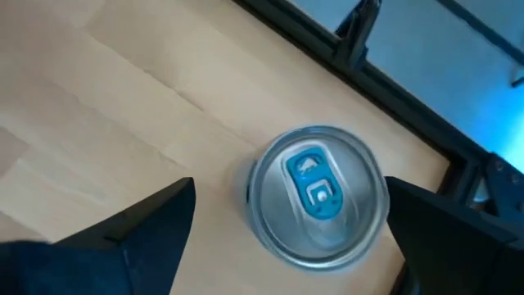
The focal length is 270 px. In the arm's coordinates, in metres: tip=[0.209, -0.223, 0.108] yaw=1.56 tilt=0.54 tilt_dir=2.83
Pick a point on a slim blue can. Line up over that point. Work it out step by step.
Slim blue can: at (318, 197)
Where the gripper would land: (287, 192)
Error right in the image: about 0.008 m
Error up in the image: about -0.001 m
Image right, in the arm's axes = (cos(yaw), sin(yaw)) = (cos(1.56), sin(1.56)) = (0.011, 1.000)
Image up, in the arm's axes = (-sin(yaw), cos(yaw)) = (-1.000, 0.011)
Move = error right * image right + error up * image up = 0.008 * (0.011, 1.000) + (-0.001) * (-1.000, 0.011) = (0.001, 0.008) m
Goal = tip + move = (0.209, -0.223) + (0.001, 0.008) = (0.210, -0.215) m
Length of the move = sqrt(0.001^2 + 0.008^2) = 0.008 m
Lined up already (within 0.02 m)? 0.008 < 0.02, so yes
